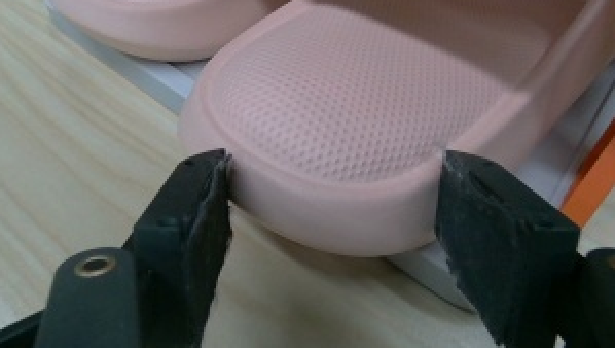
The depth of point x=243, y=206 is 100 millimeters.
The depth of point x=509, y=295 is 70 millimeters.
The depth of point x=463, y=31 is 128 millimeters.
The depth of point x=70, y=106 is 173 millimeters.
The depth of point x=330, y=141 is 96 millimeters.
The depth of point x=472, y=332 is 124 millimeters.
